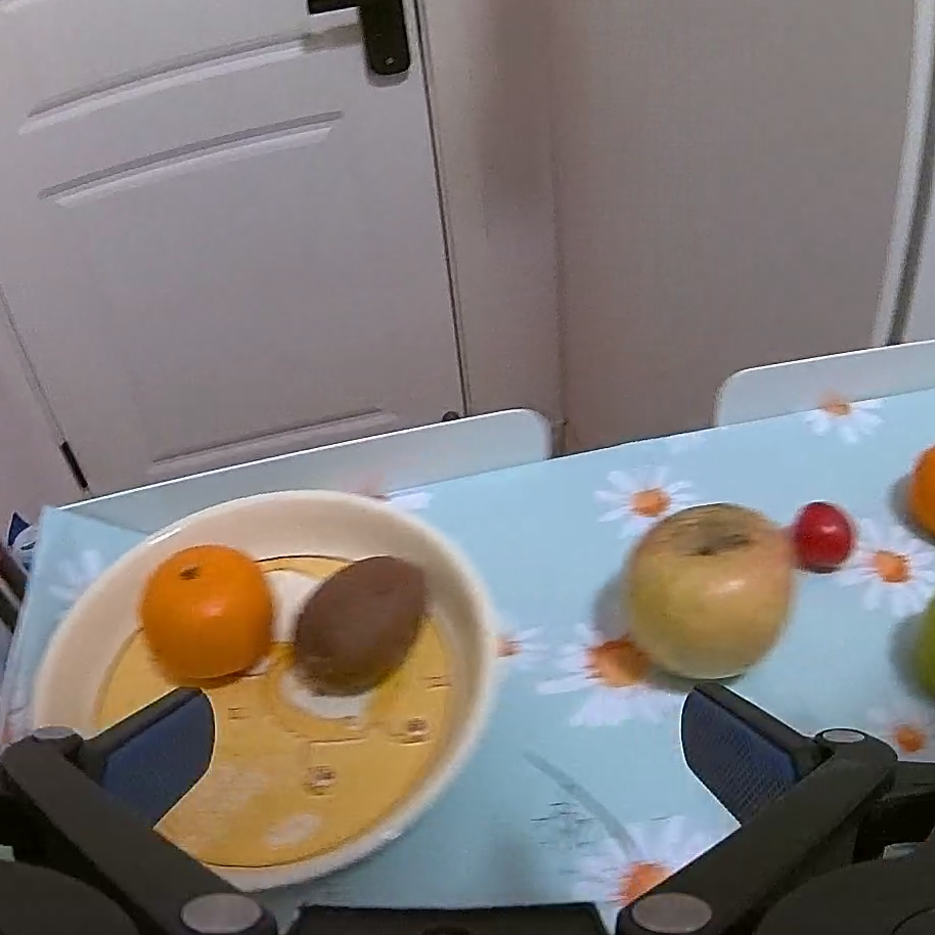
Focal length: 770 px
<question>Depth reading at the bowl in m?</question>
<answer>0.292</answer>
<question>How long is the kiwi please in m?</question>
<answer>0.067</answer>
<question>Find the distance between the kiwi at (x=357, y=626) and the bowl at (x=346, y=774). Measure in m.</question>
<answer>0.060</answer>
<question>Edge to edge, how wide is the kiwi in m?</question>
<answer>0.046</answer>
